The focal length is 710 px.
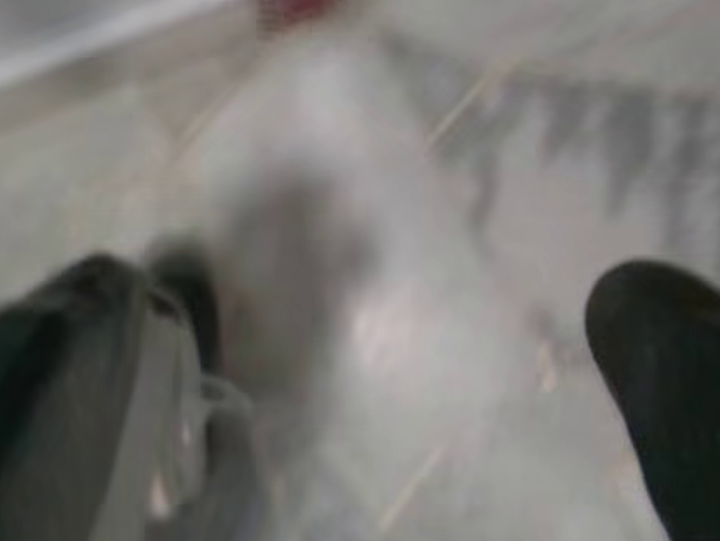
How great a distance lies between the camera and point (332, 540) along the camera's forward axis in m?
0.623

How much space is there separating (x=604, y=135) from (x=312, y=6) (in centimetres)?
28.4

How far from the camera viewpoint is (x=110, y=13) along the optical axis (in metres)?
0.511

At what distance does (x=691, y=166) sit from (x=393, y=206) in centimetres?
27.1

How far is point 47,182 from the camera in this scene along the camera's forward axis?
2.001 feet

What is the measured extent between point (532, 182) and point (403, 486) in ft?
0.959

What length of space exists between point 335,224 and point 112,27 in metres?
0.246

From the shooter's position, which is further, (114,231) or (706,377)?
(114,231)

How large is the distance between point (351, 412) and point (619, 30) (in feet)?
1.376

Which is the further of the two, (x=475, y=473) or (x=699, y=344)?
(x=475, y=473)

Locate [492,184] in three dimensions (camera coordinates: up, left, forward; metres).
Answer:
(0.078, -0.118, 0.634)

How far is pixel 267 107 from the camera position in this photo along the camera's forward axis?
2.033 ft

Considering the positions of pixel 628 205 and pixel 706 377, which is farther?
pixel 628 205

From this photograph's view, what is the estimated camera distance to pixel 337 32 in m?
0.621

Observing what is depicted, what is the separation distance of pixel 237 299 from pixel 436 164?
214mm

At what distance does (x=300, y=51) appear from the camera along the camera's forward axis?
2.033 feet

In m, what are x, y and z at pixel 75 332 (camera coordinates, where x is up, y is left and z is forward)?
(-0.007, 0.030, 0.073)

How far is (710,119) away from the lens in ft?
2.125

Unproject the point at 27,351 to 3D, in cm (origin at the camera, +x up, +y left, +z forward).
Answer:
(-0.8, 3.3, 6.7)

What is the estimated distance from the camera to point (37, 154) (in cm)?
60.9

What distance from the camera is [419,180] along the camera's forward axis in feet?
2.066
